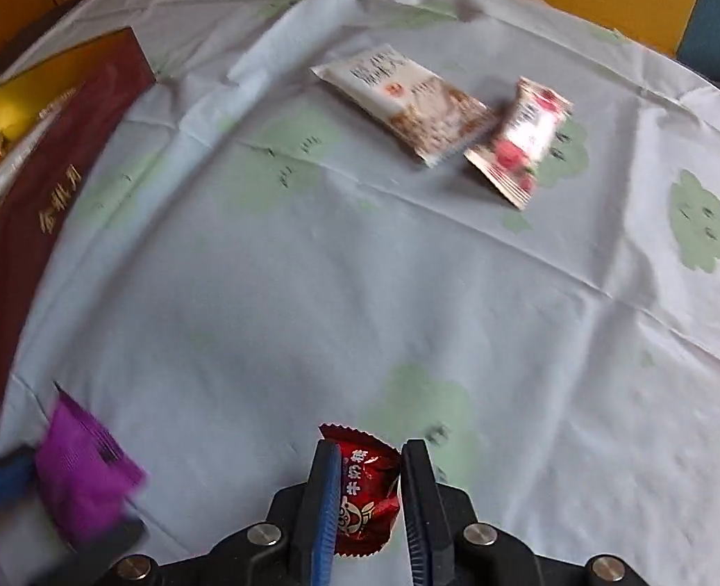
Depth estimate for the spot at pixel (538, 68), please. Answer in centimetres. Answer in JSON. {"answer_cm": 22.1}
Is the spot at pixel (639, 318) further back in the scene than the spot at pixel (335, 493)? Answer in JSON. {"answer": true}
Which is further into the scene, the spot at pixel (30, 367) or the spot at pixel (237, 515)? Answer in JSON. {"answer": "spot at pixel (30, 367)"}
Depth estimate for the spot at pixel (474, 10), please. Answer in centimetres. Answer in JSON. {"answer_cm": 24.7}
How far off is the spot at pixel (538, 68) from the spot at pixel (237, 515), in centimetres? Answer in JSON. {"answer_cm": 28.1}
How long would a straight line from the spot at pixel (639, 318) to the spot at pixel (93, 494) be, in centimetres? Answer in JSON. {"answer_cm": 22.0}
Tell me if the spot at pixel (93, 494) is beyond 7.4 cm from the camera. Answer in JSON. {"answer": true}
